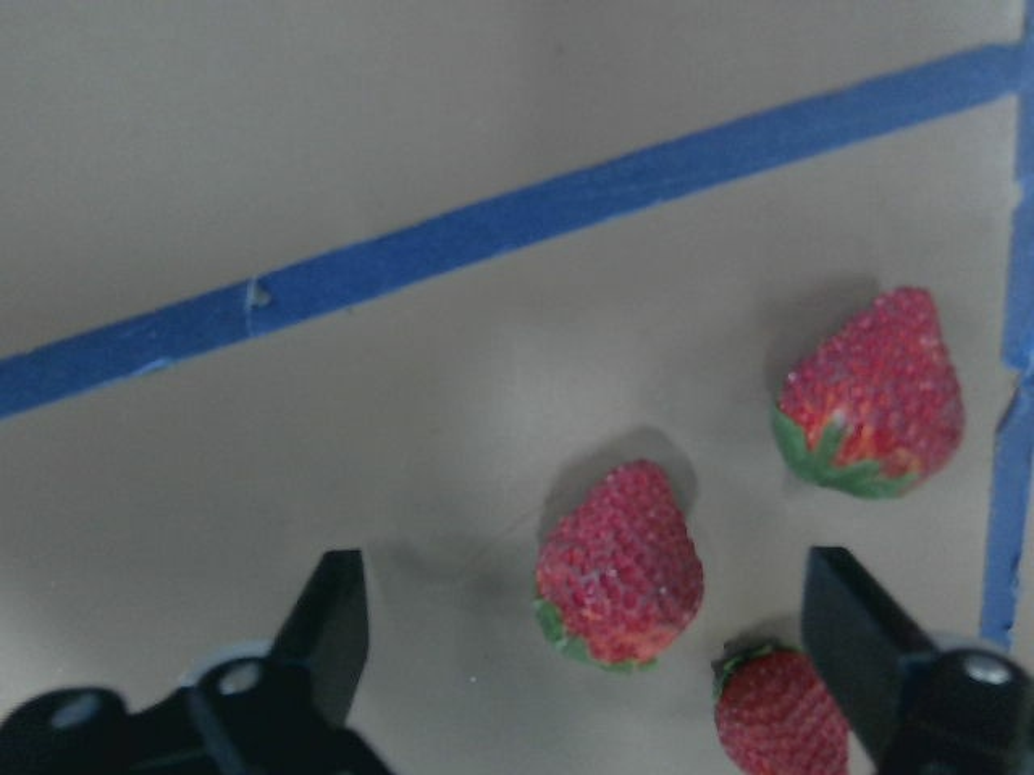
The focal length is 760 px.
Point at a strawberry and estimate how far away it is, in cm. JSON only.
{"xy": [866, 415], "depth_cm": 12.6}
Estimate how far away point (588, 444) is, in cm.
14.9
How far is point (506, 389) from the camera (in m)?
0.139
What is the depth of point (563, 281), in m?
0.131
